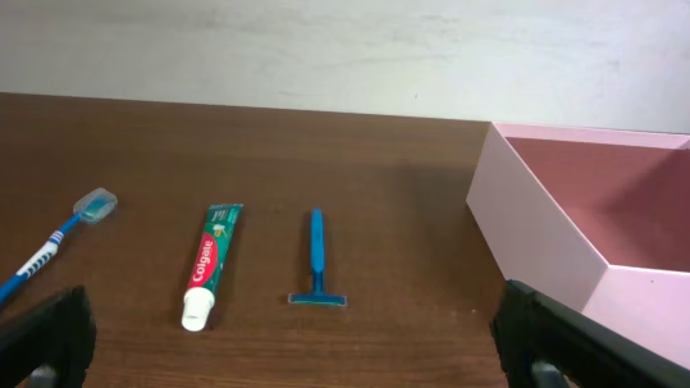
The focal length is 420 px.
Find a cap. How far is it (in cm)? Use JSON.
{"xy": [199, 299], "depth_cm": 28.4}
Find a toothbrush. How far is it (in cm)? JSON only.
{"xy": [94, 208], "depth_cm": 37.8}
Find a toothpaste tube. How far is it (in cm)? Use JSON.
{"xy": [222, 215], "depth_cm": 37.6}
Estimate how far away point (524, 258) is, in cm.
31.7
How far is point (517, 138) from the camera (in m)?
0.39
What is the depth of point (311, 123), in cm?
58.9
